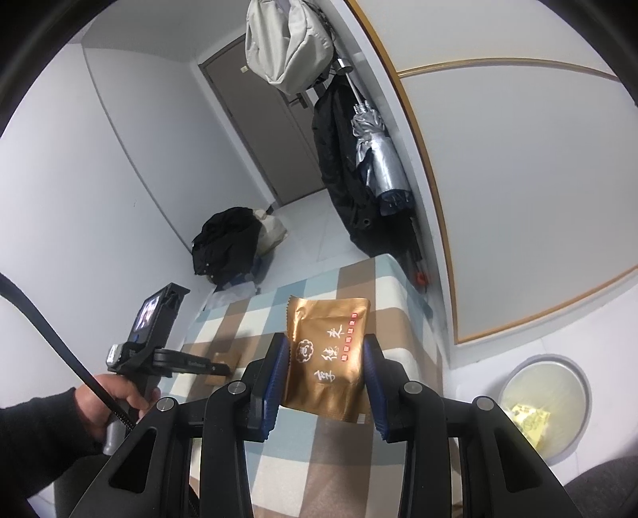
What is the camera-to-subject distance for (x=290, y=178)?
8.417 feet

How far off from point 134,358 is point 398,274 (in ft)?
1.204

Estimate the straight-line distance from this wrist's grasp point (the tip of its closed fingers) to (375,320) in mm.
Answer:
183

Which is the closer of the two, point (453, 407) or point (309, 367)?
point (453, 407)

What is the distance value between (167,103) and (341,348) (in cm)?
236.8

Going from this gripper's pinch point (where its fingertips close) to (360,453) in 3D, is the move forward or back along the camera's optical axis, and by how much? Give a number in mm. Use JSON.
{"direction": "forward", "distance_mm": 54}

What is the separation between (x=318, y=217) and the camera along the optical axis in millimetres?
1937

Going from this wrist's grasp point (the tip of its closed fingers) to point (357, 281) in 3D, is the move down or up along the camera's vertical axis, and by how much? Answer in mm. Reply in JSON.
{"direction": "up", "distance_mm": 28}

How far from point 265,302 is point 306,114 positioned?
7.680 ft

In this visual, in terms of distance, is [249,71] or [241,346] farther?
[249,71]

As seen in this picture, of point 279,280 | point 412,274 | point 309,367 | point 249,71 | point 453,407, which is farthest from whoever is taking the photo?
point 249,71

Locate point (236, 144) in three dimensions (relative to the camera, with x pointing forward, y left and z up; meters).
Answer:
(2.268, 0.974, 1.444)

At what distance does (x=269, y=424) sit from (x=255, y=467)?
8.69 inches

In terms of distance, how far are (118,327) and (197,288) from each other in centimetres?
62.4

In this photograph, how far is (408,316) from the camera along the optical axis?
297 mm

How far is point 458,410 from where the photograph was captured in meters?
0.067

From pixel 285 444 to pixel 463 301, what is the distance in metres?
0.415

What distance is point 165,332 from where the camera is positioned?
0.232m

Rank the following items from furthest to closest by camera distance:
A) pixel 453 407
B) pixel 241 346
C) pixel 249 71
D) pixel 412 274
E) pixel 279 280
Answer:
pixel 249 71, pixel 279 280, pixel 412 274, pixel 241 346, pixel 453 407

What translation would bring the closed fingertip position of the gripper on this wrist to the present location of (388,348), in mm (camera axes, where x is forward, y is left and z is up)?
(132, -69, -44)

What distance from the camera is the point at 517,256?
360 mm

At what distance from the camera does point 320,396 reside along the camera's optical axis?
0.357ft

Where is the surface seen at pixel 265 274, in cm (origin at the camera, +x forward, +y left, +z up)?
(155.5, 39.0, 1.2)

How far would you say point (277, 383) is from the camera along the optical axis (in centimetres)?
8.9

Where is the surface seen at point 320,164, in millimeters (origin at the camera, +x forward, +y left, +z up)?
(506, 12, 249)

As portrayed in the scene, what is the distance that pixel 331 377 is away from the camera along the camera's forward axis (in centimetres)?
11.1

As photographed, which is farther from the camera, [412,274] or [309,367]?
[412,274]
